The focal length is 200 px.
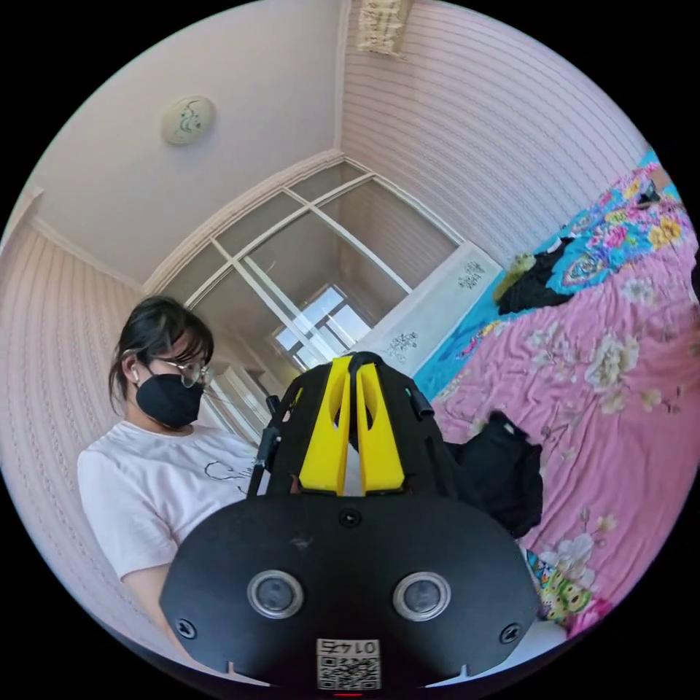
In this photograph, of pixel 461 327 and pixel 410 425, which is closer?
pixel 410 425

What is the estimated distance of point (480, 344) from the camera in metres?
0.931

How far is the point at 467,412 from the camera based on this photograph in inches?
23.72

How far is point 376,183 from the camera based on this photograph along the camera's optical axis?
190.1 centimetres

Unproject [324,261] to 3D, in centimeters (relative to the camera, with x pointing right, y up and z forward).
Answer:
(-23.6, 93.3, 189.3)

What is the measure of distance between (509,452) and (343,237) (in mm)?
1930

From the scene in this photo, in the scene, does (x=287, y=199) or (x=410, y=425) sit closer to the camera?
(x=410, y=425)

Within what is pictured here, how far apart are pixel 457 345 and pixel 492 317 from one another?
28.7cm

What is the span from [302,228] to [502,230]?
6.174ft

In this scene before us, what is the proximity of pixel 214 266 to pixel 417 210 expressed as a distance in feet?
7.364

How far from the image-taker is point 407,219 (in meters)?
1.906

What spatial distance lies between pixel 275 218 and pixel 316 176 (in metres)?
0.820

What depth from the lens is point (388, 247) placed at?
183.5 centimetres

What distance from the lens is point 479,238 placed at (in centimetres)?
153.9

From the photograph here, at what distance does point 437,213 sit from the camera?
5.624 feet

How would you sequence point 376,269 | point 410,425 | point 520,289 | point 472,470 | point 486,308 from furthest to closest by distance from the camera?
point 376,269, point 486,308, point 520,289, point 472,470, point 410,425

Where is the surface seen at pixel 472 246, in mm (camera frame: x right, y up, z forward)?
(1206, 1068, 1614)

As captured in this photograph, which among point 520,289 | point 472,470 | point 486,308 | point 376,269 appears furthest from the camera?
point 376,269

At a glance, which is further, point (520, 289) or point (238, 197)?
point (238, 197)

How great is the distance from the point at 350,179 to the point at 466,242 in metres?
1.554

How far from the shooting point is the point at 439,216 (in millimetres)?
1724

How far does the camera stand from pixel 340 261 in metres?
1.918

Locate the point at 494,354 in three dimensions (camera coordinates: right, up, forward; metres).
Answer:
(0.598, 0.009, 0.718)
